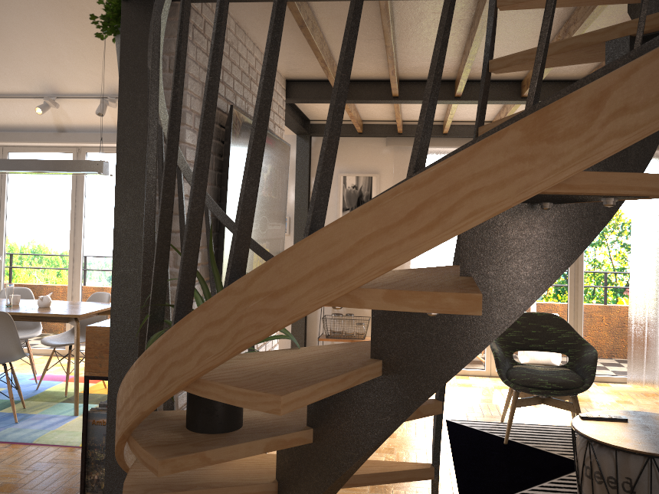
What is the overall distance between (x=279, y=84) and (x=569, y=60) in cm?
275

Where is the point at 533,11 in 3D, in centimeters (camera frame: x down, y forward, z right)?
(-111, 315, 97)

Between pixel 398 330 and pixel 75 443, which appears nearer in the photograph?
pixel 398 330

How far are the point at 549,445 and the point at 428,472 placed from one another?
273 cm

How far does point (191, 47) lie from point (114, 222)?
77 centimetres

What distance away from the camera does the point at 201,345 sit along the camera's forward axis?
1490 millimetres

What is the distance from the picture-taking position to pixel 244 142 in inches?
130

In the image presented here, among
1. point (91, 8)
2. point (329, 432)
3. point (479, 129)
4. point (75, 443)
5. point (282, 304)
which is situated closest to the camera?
point (282, 304)

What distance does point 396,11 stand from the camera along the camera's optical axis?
319 centimetres

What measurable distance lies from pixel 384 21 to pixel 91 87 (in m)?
4.44

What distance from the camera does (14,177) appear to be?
7426 millimetres

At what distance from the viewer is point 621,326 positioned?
668 cm

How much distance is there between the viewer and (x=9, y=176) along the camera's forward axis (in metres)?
7.43

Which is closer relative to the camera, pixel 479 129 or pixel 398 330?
pixel 398 330

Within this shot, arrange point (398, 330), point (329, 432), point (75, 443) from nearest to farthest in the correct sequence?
point (398, 330) < point (329, 432) < point (75, 443)

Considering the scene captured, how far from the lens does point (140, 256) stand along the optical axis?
103 inches

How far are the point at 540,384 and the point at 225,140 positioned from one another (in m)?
2.86

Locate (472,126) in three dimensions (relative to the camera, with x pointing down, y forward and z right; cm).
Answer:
(-116, 645, 137)

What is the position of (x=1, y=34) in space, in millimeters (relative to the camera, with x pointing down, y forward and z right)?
(-1950, 6143, -3000)

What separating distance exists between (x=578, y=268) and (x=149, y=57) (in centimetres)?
560

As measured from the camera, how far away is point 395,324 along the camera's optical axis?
177 centimetres

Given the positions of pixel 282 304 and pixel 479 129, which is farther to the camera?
pixel 479 129

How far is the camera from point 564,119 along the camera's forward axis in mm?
1201
